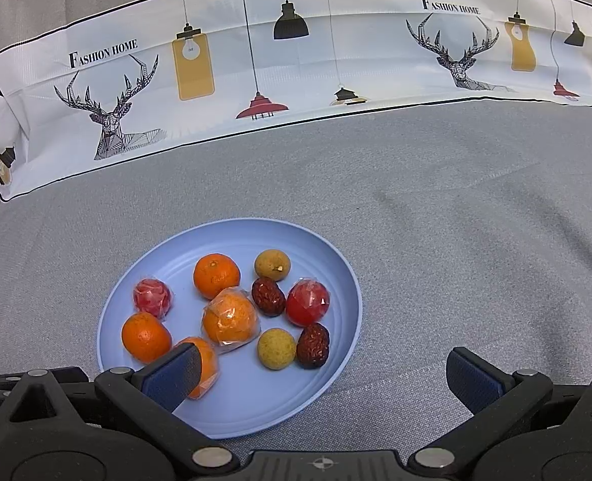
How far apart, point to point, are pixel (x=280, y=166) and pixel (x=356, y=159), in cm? 8.8 cm or so.
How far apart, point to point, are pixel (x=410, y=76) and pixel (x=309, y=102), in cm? 19.0 cm or so.
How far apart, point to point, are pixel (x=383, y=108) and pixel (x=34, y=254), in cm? 51.3 cm or so.
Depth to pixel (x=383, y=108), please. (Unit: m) It's about 0.529 m away.
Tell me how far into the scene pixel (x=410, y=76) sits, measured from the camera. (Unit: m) 0.592 m.
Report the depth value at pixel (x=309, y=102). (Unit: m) That's 0.564 m.
